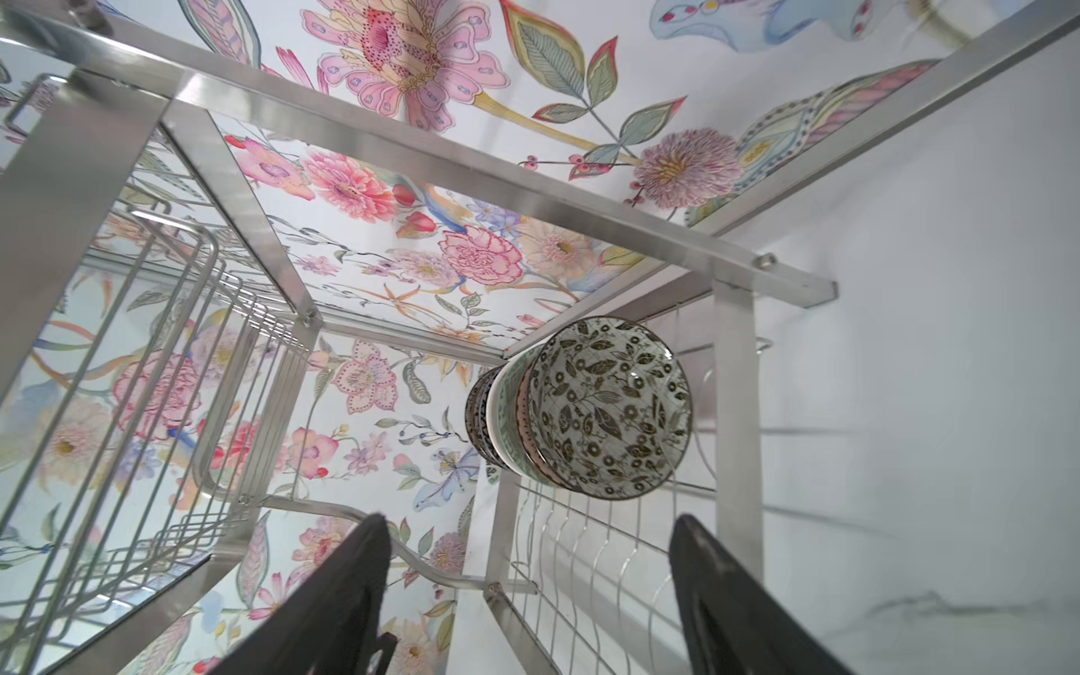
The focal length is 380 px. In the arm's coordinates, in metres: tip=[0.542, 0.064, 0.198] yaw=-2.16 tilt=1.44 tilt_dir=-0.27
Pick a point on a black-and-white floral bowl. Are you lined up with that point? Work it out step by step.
Black-and-white floral bowl: pixel (607, 408)
Where the gripper would land if lowered straight down: (964, 604)
Error right in the image ≈ -0.121 m
Error up in the image ≈ 0.134 m
Image right, in the arm's axes = (cos(yaw), sin(yaw)) = (cos(-2.16), sin(-2.16)) = (-0.556, -0.831)
Image up, in the arm's axes = (-sin(yaw), cos(yaw)) = (0.831, -0.556)
Move = error right * image right + error up * image up = -0.121 * (-0.556, -0.831) + 0.134 * (0.831, -0.556) = (0.179, 0.026) m
Goal = tip + move = (0.542, 0.064) + (0.179, 0.026) = (0.721, 0.090) m
Distance to move = sqrt(0.179^2 + 0.026^2) = 0.181 m
Lined up (within 0.02 m)? 0.181 >= 0.02, so no
